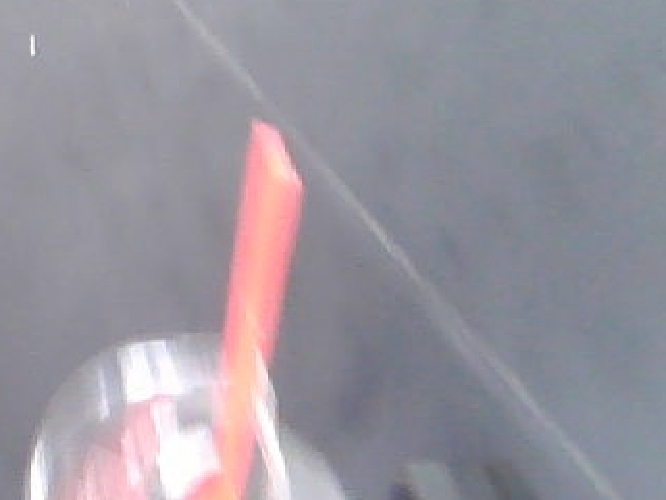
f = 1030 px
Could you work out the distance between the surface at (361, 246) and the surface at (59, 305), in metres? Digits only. 0.099
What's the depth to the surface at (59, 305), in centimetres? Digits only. 31.9
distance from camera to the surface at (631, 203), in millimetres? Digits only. 278
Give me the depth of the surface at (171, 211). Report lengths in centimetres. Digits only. 31.9
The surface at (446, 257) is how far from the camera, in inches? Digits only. 11.3
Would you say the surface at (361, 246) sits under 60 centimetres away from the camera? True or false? True.
